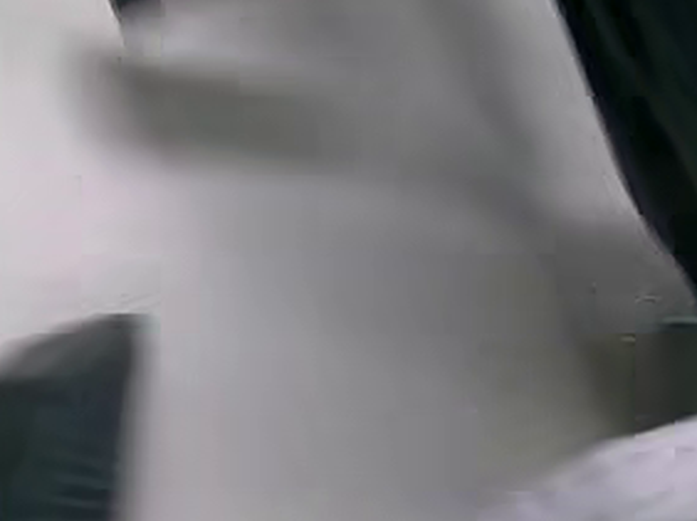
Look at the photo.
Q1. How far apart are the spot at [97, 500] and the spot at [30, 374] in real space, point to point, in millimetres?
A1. 12 millimetres

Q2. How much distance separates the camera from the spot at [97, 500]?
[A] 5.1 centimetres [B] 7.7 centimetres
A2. [B]

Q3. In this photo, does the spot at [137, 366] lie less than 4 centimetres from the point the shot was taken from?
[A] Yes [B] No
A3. [B]

